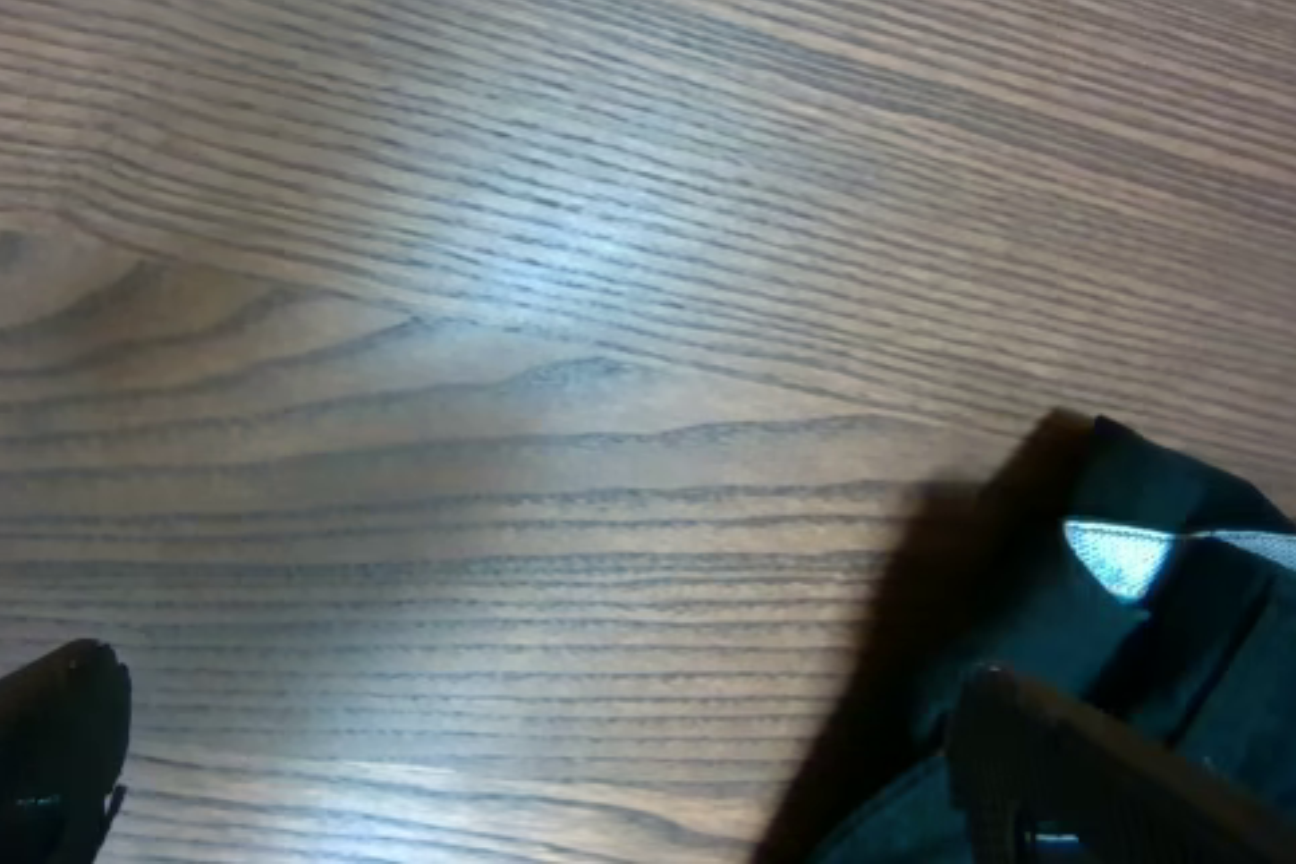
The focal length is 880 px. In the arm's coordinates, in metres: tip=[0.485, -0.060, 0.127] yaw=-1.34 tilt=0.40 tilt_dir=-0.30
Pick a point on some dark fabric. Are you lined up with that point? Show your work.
Dark fabric: pixel (1249, 666)
Spot straight below the gripper: (433, 456)
Offset right in the image ~ 0.231 m
Offset up in the image ~ -0.063 m
Image right, in the arm's axes = (cos(yaw), sin(yaw)) = (cos(-1.34), sin(-1.34)) = (0.229, -0.973)
Image up, in the arm's axes = (-sin(yaw), cos(yaw)) = (0.973, 0.229)
Move = offset right * image right + offset up * image up = 0.231 * (0.229, -0.973) + (-0.063) * (0.973, 0.229) = (-0.008, -0.239) m
Target = tip + move = (0.485, -0.060) + (-0.008, -0.239) = (0.477, -0.299) m
Distance to move = sqrt((-0.008)**2 + (-0.239)**2) = 0.239 m
Lined up (within 0.02 m)? 0.239 >= 0.02, so no
